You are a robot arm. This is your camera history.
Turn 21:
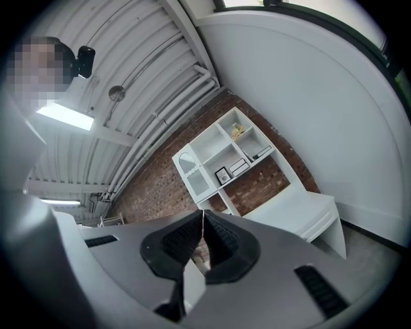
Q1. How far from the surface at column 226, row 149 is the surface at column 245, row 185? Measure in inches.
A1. 20.2

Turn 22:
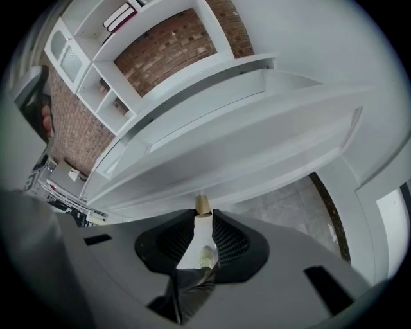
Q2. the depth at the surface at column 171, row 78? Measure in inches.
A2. 22.2

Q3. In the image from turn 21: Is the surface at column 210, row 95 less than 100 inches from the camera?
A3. yes

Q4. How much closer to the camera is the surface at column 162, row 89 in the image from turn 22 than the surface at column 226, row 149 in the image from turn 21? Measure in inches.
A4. 16.9

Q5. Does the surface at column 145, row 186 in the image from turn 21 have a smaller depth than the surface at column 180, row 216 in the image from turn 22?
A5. no

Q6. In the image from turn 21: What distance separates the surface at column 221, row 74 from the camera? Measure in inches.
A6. 46.9

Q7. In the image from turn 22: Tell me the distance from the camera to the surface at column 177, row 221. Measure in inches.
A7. 2.8

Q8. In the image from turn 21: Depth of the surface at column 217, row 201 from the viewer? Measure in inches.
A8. 48.1

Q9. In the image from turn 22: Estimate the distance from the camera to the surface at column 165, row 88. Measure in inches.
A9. 24.0

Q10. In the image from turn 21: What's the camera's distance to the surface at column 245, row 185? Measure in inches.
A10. 44.5

